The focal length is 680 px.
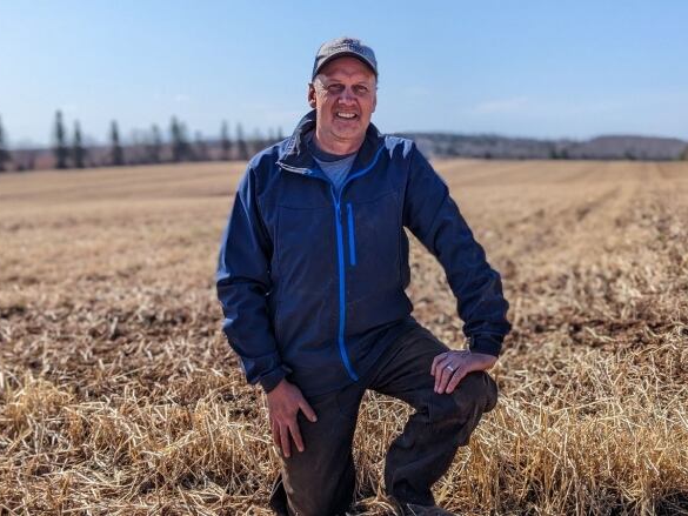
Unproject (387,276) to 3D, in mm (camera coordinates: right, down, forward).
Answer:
(193, 83, 3011)

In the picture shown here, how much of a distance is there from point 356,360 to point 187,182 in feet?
185

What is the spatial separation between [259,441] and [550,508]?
1476mm

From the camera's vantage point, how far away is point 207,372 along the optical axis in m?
4.44

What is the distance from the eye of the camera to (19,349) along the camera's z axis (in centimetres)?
538

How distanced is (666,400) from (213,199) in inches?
1437

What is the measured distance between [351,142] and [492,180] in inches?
2048

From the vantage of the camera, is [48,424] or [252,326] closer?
[252,326]

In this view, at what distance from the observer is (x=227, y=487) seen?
332cm

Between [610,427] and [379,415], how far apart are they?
1.17 m

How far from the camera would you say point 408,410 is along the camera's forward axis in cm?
373

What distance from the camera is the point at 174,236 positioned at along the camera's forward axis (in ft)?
58.6

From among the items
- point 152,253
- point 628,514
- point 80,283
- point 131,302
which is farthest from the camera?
point 152,253

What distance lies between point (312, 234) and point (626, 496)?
5.73ft

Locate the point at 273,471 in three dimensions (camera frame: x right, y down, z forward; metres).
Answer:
(-0.34, 1.05, 3.36)

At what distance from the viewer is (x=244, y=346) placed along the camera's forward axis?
116 inches

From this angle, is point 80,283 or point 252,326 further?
point 80,283

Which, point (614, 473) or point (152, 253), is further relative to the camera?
point (152, 253)

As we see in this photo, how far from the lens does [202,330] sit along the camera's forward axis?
5685mm

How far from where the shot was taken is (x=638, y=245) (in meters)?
9.34

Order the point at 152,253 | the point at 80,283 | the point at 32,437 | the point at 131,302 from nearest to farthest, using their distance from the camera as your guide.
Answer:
1. the point at 32,437
2. the point at 131,302
3. the point at 80,283
4. the point at 152,253

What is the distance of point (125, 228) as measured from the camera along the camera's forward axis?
20865 millimetres

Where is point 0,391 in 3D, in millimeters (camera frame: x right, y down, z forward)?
(-2210, 865, 4539)
